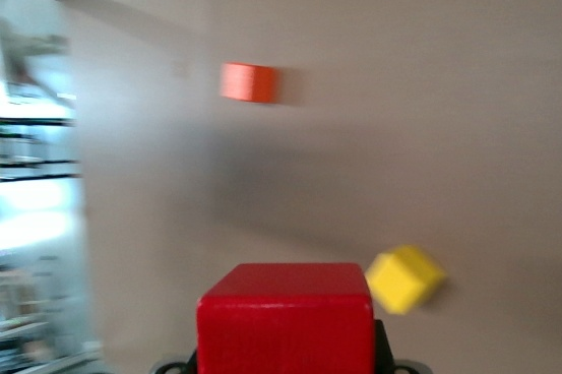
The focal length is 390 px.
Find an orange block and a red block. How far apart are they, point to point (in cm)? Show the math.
Orange block: at (247, 82), depth ≈ 52.9 cm
Red block: at (286, 347), depth ≈ 11.2 cm
Gap in the image plane ≈ 21.9 cm
Depth gap = 52.9 − 11.2 = 41.7 cm
Straight-line distance = √(gap in the image plane² + depth gap²) = √(21.9² + 41.7²) = 47.1 cm
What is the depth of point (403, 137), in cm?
43.5
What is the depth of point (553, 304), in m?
0.354
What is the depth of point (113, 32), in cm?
91.9
